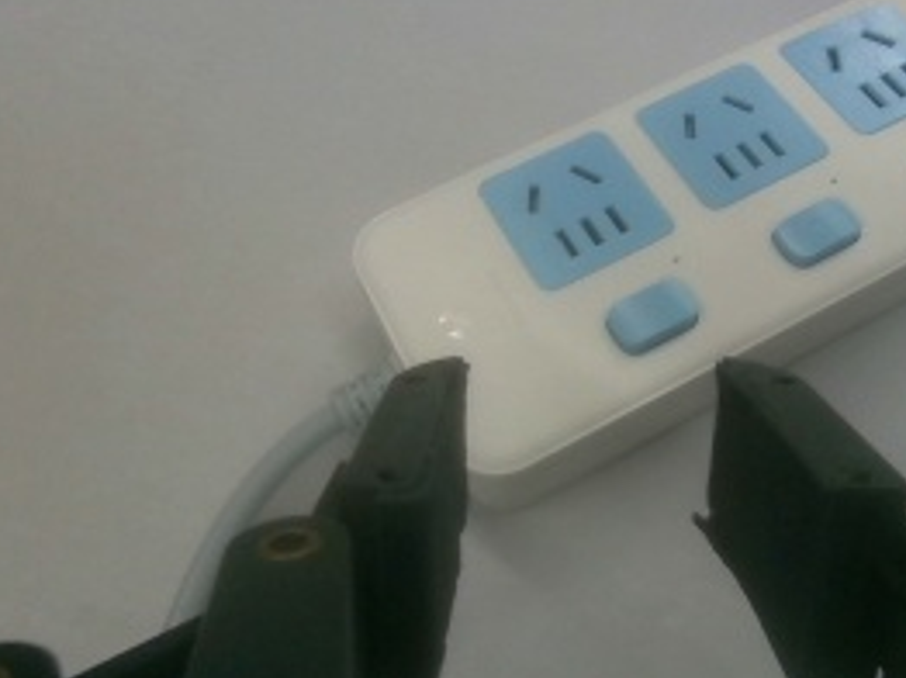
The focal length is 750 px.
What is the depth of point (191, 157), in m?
0.22
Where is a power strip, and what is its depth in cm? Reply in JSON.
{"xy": [720, 219], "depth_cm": 16.7}
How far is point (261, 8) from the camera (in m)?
0.25
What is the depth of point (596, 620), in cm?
16.2
